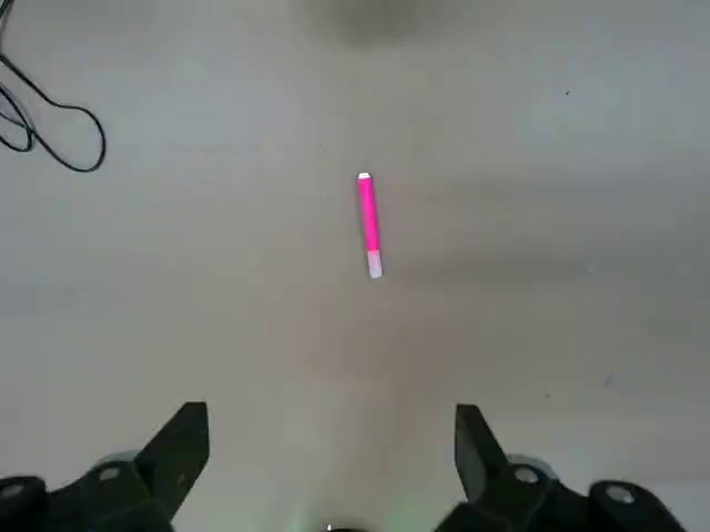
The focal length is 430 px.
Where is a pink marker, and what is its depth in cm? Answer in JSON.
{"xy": [366, 185], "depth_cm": 52.5}
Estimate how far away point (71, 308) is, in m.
0.580
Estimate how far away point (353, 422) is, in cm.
62.6
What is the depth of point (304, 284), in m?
0.570
